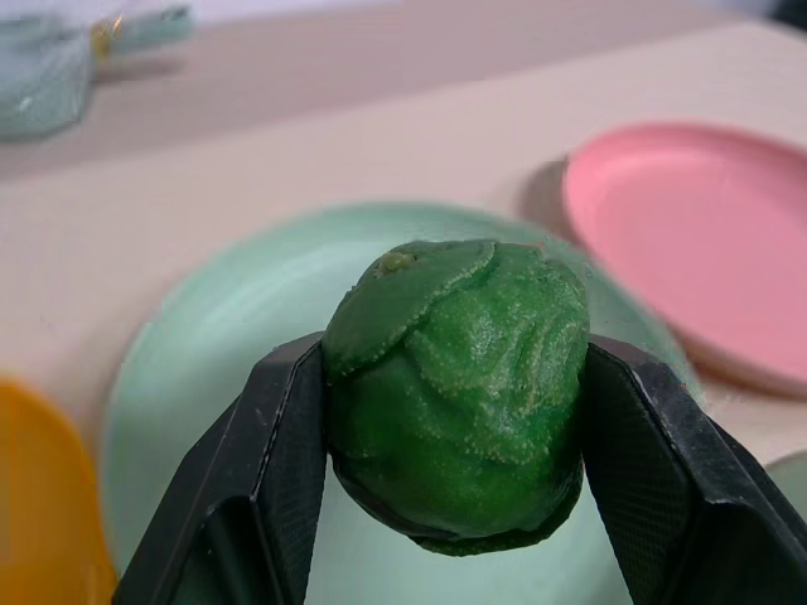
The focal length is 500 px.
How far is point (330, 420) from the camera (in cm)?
8.8
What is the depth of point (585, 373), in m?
0.088
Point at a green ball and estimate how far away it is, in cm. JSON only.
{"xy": [455, 345], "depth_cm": 7.6}
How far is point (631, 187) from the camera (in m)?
0.278
